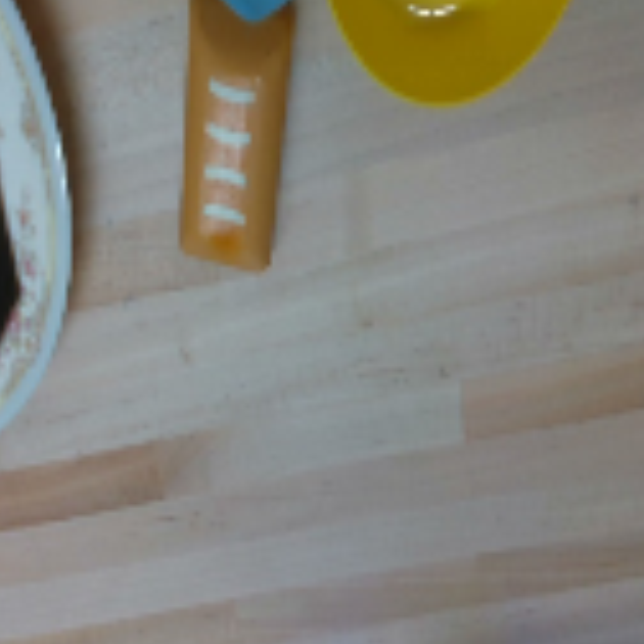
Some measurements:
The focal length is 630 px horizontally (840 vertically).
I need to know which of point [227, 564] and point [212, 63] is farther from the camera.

point [227, 564]

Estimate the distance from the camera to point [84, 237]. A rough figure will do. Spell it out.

thirty-five centimetres

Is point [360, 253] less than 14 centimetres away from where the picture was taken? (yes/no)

no

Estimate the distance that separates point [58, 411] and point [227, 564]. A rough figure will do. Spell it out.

thirteen centimetres

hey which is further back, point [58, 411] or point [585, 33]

point [58, 411]

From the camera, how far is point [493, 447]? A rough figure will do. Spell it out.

thirty-eight centimetres

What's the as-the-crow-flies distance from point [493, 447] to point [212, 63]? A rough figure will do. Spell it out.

twenty-three centimetres

